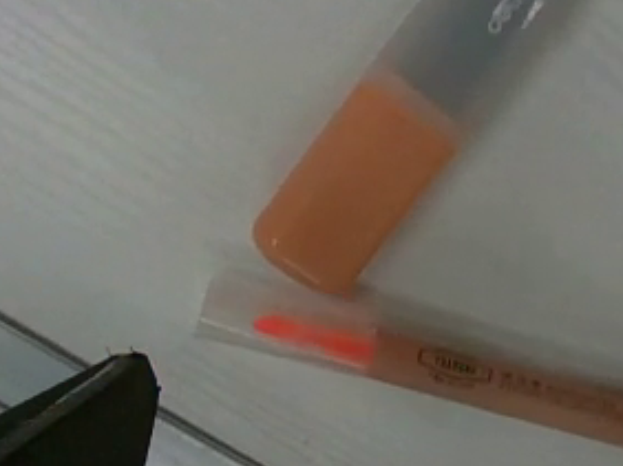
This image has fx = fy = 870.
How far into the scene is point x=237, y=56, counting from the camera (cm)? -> 17.7
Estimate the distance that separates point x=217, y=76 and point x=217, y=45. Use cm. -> 0.6
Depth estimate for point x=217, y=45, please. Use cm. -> 17.6
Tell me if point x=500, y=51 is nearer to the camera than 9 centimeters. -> no
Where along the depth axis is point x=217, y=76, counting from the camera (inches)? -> 7.0
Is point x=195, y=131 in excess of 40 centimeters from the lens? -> no
